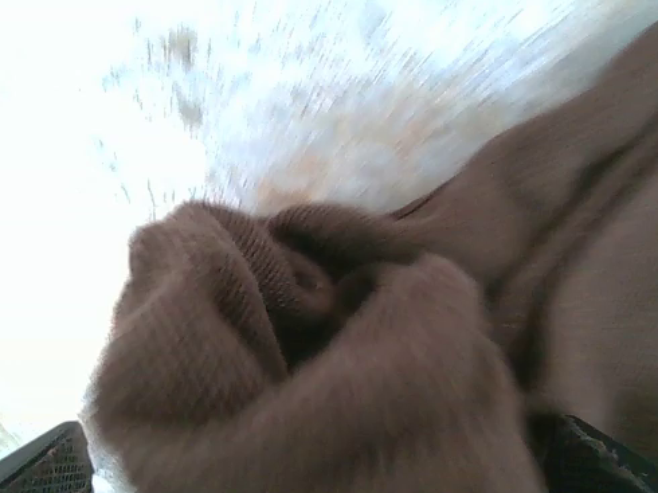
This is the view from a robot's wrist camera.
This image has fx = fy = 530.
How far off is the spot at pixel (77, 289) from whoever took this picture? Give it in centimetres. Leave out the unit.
12.8
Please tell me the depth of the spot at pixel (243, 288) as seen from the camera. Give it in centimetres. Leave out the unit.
9.1
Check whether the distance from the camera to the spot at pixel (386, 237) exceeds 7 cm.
Yes.
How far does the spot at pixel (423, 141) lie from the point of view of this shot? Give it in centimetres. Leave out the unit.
11.2
